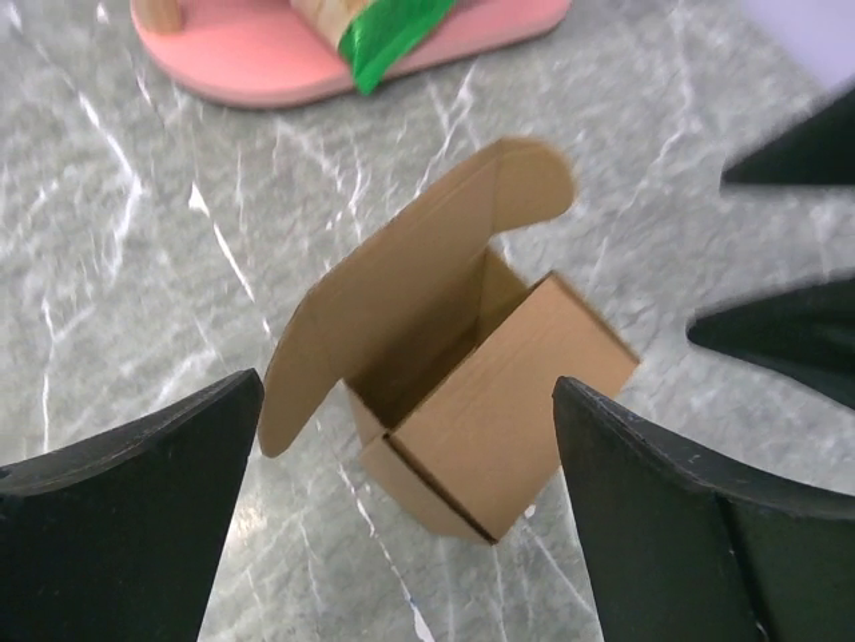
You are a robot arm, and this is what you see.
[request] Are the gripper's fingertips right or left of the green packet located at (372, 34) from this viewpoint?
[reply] Right.
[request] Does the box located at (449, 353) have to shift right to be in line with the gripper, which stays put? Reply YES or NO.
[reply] NO.
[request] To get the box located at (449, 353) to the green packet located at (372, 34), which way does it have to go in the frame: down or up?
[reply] Up.
